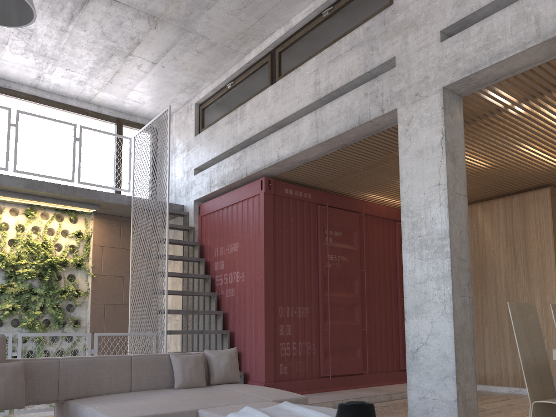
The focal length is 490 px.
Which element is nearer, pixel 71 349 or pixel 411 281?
pixel 411 281

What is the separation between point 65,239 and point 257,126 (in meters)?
3.88

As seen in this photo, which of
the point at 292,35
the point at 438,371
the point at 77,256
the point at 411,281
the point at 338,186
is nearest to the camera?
the point at 438,371

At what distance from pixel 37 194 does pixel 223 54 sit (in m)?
3.49

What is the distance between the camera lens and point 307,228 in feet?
24.3

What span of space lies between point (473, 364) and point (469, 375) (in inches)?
4.7

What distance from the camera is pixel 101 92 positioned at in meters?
8.75

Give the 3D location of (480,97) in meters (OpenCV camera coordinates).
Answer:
(1.98, -1.07, 4.95)

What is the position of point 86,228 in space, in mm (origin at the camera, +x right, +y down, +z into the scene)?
(-3351, 357, 8548)

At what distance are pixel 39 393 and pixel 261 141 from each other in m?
4.41

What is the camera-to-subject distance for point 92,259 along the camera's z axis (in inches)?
327

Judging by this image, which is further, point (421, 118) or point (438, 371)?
point (421, 118)

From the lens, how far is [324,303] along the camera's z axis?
7271mm

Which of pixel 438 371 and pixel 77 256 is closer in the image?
pixel 438 371

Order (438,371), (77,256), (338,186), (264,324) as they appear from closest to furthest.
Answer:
1. (438,371)
2. (264,324)
3. (338,186)
4. (77,256)

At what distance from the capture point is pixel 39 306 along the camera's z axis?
25.3 ft

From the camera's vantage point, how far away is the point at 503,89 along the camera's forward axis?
4.80m

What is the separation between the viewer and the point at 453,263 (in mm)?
4363

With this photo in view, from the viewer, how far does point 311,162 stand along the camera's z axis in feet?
21.9

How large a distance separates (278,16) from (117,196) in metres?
3.66

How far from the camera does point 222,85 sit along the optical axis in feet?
27.2

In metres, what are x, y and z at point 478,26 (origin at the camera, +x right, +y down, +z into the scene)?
(1.76, -1.58, 4.57)

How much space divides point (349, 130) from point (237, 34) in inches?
101
